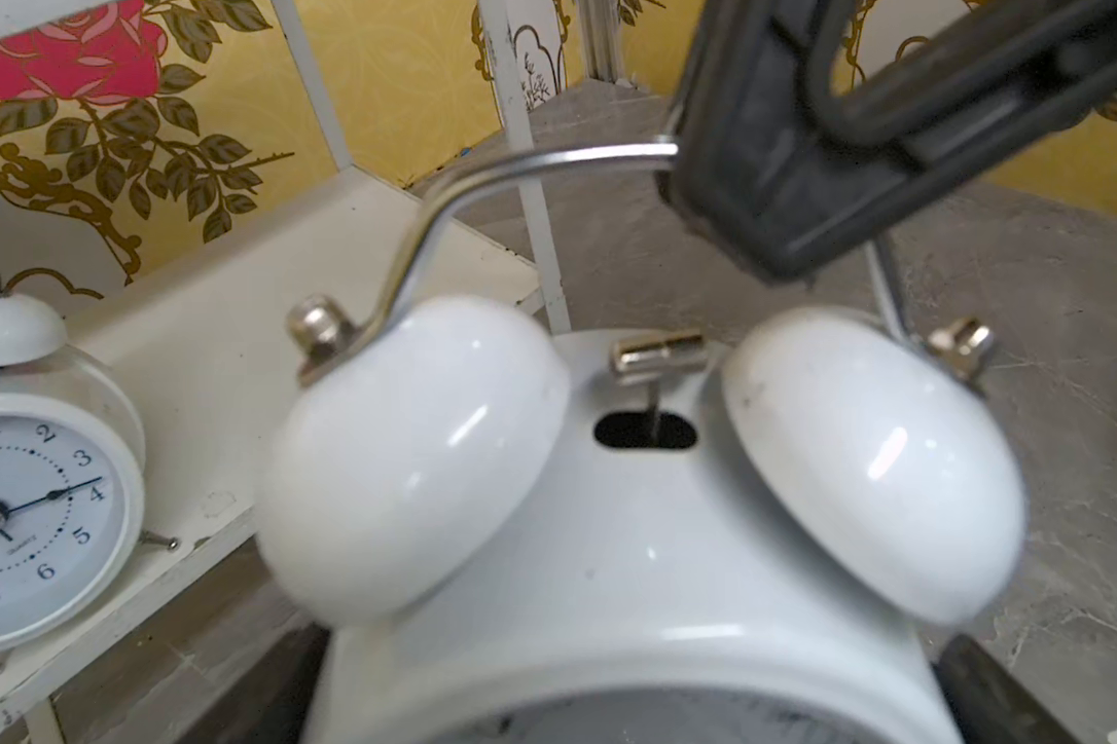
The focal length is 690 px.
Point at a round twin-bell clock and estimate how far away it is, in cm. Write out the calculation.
Position in the image: (489, 461)
Opposite edges: (258, 530), (1022, 530)
Apparent size = 1022 - 258 = 764 px
Physical size: about 7.8 cm
Depth = focal length * physical size / apparent size = 690 * 7.8 / 764 = 7.0 cm
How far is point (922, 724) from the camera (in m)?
0.06
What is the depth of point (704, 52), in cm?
6.3
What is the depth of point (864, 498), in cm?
6.7
